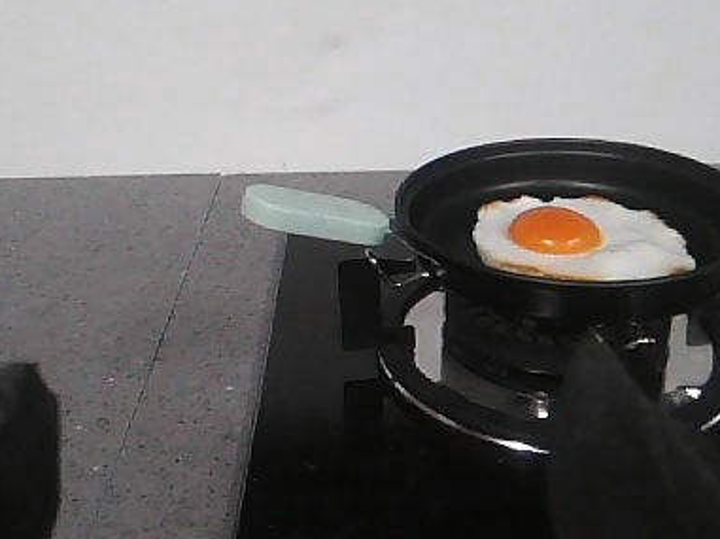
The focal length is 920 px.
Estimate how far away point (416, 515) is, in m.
0.374
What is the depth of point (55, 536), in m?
0.377
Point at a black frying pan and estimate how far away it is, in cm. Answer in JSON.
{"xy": [696, 197], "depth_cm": 47.2}
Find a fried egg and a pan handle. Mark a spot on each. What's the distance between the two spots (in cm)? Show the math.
Fried egg: pixel (586, 239), depth: about 43.2 cm
Pan handle: pixel (284, 210), depth: about 37.1 cm
Gap in the image plane: about 13.8 cm
Depth gap = 43.2 - 37.1 = 6.1 cm
Total distance = sqrt(gap in the image plane^2 + depth gap^2) = sqrt(13.8^2 + 6.1^2) = 15.1 cm
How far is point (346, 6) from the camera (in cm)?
68.1
